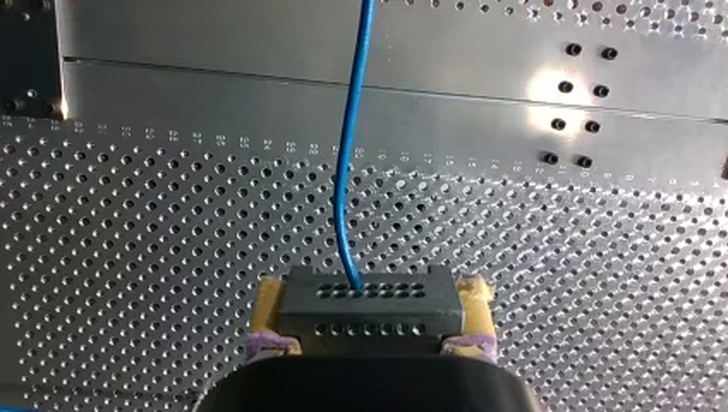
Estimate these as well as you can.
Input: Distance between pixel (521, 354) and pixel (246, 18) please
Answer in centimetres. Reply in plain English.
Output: Pixel (521, 354) and pixel (246, 18) sit about 40.1 cm from each other.
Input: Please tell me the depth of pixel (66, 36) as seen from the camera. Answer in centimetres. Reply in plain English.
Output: Measured from the camera, pixel (66, 36) is 42.1 cm away.
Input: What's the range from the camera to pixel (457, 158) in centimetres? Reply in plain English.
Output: The distance between the camera and pixel (457, 158) comes out to 45.6 cm.
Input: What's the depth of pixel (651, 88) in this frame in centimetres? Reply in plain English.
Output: The camera sees pixel (651, 88) at a depth of 44.0 cm.
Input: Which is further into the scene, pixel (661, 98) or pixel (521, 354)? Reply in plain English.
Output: Comparing how far pixel (661, 98) and pixel (521, 354) are from the camera, the farther is pixel (521, 354).
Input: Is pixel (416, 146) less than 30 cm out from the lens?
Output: no
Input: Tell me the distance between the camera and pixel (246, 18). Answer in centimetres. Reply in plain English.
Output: Pixel (246, 18) lies at roughly 41.9 cm from the camera.
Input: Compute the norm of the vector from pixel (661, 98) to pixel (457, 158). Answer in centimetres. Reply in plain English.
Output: The distance separating pixel (661, 98) and pixel (457, 158) is roughly 17.9 cm.
